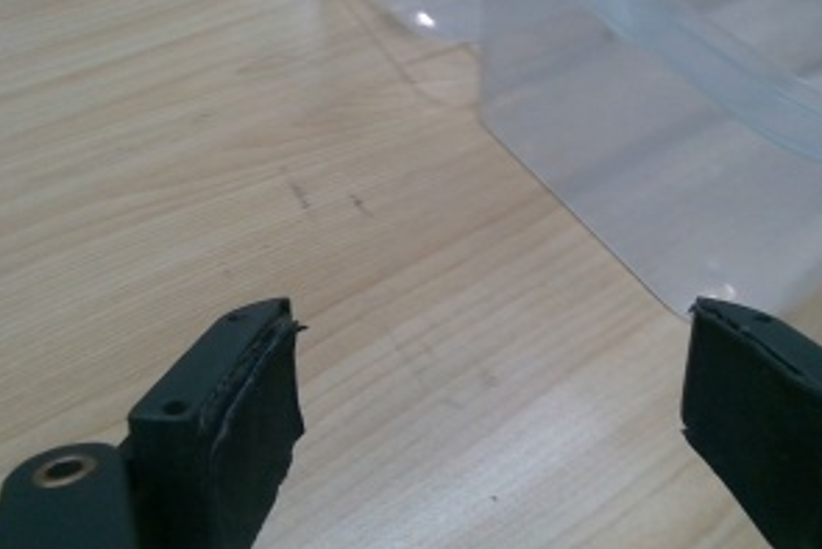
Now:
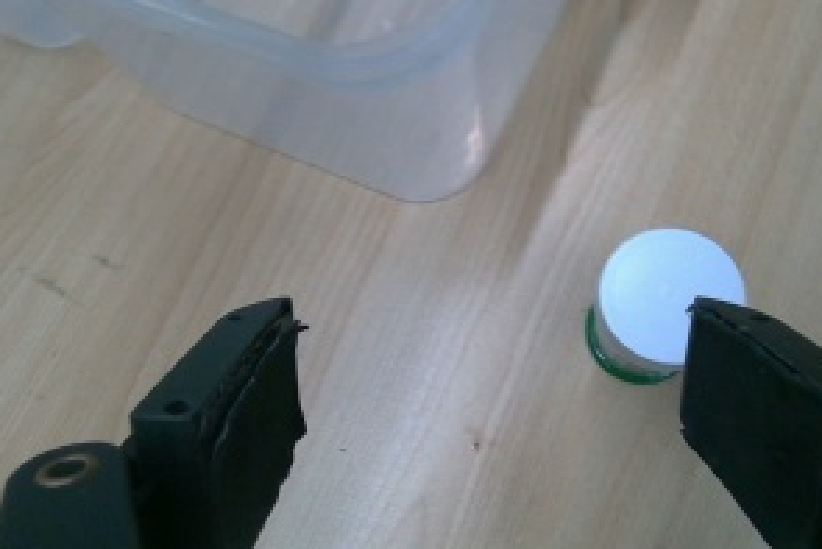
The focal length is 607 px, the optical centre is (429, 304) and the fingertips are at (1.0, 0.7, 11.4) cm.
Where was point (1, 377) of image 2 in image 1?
[205, 237]
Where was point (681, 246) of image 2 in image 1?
out of view
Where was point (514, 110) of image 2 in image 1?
[807, 296]
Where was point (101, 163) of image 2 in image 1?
[403, 134]
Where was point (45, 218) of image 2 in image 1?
[329, 146]
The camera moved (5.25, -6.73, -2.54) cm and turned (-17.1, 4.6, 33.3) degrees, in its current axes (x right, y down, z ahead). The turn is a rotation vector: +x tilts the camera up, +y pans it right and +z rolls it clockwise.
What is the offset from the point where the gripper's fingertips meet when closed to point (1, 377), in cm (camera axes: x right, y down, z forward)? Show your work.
In image 1: (205, 237)
Lens distortion: small
Corrected for the turn = (205, 237) rotated by (17.1, -4.6, -33.3) degrees = (85, 213)
Parallax in y = 213 - 377 = -164 px
Pixels from centre = 213 - 304 = -91 px
Depth = (focal length * move down - pixels from centre * move ahead) / parallax = (607 * (-6.73) - (-91) * (-2.54)) / (-164) = (-4085.11 - 231.14) / (-164) = -4316.25 / (-164) = 26.3 cm
Right of the camera: about -18.8 cm
Down from the camera: about 3.2 cm
Offset = (right, down, depth) - fingertips = (-18.8, 3.2, 26.3) - (1.0, 0.7, 11.4) = (-19.8, 2.5, 14.9) cm
Between the fingers? no
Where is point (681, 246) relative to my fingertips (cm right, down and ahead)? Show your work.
In image 1: out of view, so can't triangulate
Depth: about 17.6 cm
Right of the camera = (x - centre x) * depth / focal length = (681 - 429) * 17.6 / 607 = 7.3 cm
Down from the camera = (y - centre y) * depth / focal length = (246 - 304) * 17.6 / 607 = -1.7 cm
Offset = (right, down, depth) - fingertips = (7.3, -1.7, 17.6) - (1.0, 0.7, 11.4) = (6.3, -2.4, 6.2) cm
Between the fingers? no
